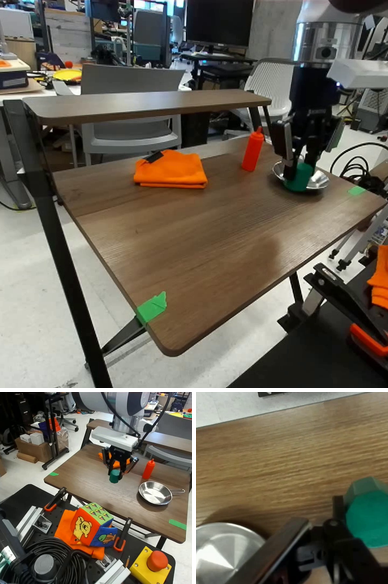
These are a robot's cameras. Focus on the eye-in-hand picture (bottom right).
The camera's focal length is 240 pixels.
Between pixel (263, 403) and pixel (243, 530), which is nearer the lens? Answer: It's pixel (243, 530).
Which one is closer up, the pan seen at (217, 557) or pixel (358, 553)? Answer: Pixel (358, 553) is closer.
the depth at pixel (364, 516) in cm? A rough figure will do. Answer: It's 14 cm away.
